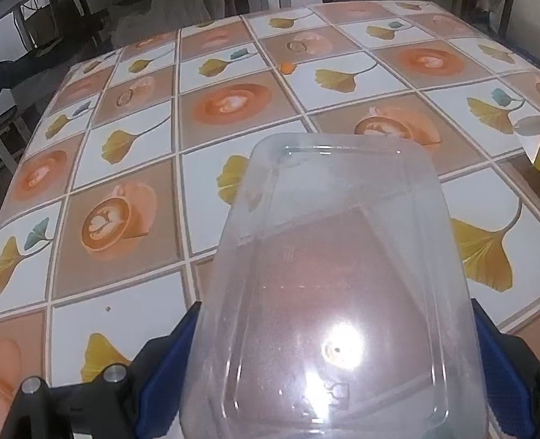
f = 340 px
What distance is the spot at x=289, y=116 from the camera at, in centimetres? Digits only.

24.1

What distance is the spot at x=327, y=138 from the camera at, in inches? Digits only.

8.4

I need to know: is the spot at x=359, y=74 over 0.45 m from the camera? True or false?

false

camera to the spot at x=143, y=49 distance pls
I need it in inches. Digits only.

16.9

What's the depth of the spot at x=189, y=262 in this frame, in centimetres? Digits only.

17.3

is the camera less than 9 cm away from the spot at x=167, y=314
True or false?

false

